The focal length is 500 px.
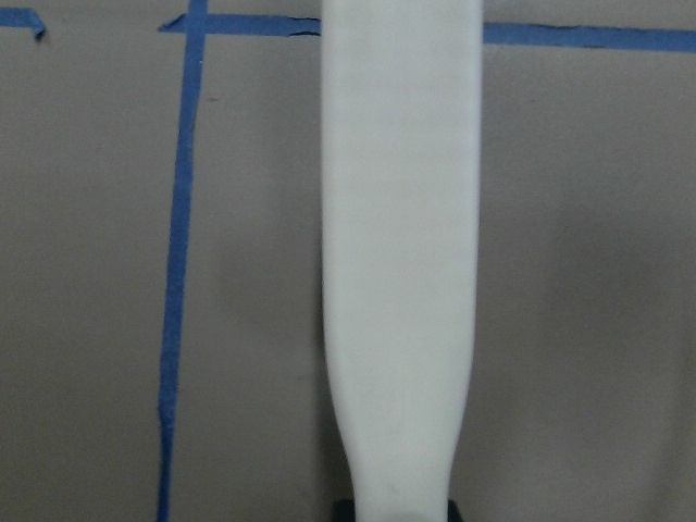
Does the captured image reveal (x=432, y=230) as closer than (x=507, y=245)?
Yes

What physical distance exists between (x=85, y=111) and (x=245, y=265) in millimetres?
118

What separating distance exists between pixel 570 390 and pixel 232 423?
0.549 ft

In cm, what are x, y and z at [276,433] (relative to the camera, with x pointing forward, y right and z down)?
(25.4, -3.7, 8.8)

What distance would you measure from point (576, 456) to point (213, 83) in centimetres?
25.6

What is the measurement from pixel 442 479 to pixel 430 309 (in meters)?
0.038

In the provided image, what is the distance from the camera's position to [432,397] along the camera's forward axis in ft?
0.364

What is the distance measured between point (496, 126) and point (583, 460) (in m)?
0.165

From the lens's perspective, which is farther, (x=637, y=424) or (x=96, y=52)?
(x=96, y=52)

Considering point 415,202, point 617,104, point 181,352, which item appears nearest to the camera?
point 415,202

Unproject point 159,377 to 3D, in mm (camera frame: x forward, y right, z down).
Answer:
(260, -98, 61)

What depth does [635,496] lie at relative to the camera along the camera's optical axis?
23.7cm

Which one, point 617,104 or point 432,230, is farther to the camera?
point 617,104

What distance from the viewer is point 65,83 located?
0.265 m

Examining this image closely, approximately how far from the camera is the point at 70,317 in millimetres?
265

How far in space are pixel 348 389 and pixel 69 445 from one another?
22.3cm

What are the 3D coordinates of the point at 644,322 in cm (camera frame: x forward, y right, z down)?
(23.7, 13.9, 3.0)

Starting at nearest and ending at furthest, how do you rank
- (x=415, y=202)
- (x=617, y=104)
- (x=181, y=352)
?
(x=415, y=202), (x=617, y=104), (x=181, y=352)

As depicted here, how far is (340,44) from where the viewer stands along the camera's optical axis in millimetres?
106

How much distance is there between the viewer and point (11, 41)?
268 millimetres

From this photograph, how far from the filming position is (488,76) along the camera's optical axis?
242 millimetres

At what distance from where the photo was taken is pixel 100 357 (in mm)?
263

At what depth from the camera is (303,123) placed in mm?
252
